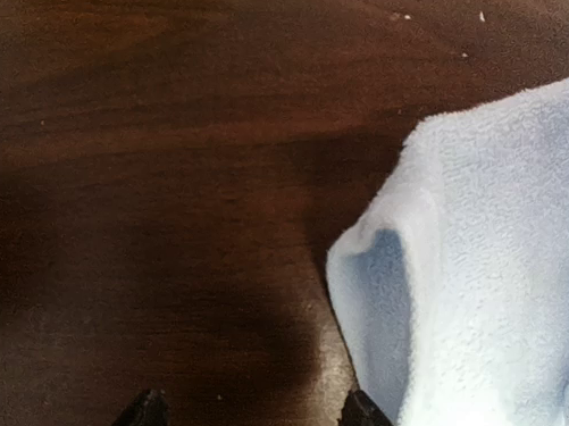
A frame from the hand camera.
If the blue towel at pixel (x=463, y=278) were pushed to the right in the image, would it end up nearer the photo's centre?
Answer: no
Is a right pan the correct fix for the blue towel at pixel (x=463, y=278) being off-centre?
Answer: yes
